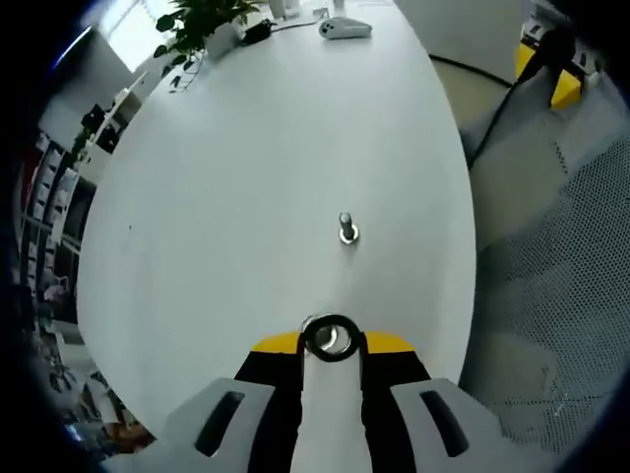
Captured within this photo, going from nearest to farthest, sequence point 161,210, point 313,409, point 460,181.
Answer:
point 313,409
point 460,181
point 161,210

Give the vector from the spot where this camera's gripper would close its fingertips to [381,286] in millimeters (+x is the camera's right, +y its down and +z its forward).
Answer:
(57, -4, 82)

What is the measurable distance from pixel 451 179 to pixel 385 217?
0.105 meters

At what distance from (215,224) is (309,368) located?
0.716ft

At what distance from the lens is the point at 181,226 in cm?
26.8

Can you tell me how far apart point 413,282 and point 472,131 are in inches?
9.20

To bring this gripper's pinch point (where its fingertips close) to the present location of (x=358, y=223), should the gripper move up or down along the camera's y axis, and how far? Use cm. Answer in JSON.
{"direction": "up", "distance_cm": 6.9}

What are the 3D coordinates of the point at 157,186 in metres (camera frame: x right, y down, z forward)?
(-0.350, -0.110, 0.309)

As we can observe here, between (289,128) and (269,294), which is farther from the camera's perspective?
(289,128)

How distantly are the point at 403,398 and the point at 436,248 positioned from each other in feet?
0.616

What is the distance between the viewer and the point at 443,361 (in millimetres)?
174

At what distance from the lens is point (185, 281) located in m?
0.243

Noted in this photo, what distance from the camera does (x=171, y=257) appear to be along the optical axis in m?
0.258

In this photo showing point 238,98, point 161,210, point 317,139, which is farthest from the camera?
point 238,98

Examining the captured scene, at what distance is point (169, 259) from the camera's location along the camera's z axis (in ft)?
0.844

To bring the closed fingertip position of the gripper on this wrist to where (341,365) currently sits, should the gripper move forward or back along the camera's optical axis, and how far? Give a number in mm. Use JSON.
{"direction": "forward", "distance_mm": 67}

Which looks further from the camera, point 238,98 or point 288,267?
point 238,98

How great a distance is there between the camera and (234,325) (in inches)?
8.59

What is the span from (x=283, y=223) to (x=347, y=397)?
0.701ft

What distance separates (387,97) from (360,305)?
0.314 meters

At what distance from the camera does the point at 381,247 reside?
0.707 feet

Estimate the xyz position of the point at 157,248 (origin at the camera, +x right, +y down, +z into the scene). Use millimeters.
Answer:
(-294, 14, 268)

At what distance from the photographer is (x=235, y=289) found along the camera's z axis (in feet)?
0.751

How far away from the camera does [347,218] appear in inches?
6.44

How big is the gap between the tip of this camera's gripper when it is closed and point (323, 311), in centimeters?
8.7

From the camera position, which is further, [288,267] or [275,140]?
[275,140]

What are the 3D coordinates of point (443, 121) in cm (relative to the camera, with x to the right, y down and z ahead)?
(17.6, -18.1, 24.6)
